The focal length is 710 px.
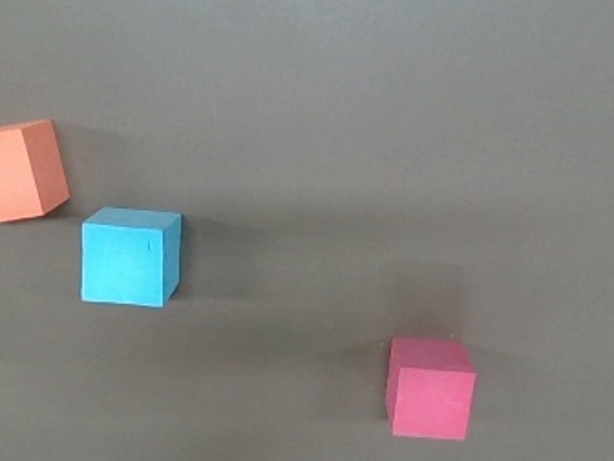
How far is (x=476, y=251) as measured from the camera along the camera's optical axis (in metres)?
0.57

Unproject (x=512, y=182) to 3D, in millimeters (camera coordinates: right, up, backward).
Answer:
(162, 37, -558)

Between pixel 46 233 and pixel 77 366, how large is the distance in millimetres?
119

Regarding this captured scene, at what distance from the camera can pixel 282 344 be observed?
596mm

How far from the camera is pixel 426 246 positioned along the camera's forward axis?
57.2cm

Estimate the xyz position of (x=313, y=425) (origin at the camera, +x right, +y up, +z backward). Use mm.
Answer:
(6, -172, -615)

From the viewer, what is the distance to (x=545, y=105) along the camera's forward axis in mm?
543

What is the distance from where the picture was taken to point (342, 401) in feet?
2.00

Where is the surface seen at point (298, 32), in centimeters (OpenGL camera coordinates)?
(-0.6, 14.6, -53.2)

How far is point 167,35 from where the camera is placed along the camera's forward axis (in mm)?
533

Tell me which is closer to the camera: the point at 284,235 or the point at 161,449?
the point at 284,235

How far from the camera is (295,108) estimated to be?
54.6 centimetres

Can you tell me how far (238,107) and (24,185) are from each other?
16.5 centimetres

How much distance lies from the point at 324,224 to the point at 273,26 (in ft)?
0.51

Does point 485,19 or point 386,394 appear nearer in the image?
point 485,19

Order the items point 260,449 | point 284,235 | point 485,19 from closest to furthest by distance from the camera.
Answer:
point 485,19 → point 284,235 → point 260,449

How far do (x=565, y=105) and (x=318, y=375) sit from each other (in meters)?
0.29

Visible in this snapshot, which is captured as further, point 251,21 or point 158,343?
point 158,343

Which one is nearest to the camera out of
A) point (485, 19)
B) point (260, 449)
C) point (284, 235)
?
point (485, 19)

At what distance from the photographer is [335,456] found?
0.62 metres

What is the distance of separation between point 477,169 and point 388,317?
14.1cm

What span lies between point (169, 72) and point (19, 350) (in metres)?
0.27

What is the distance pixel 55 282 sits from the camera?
584mm
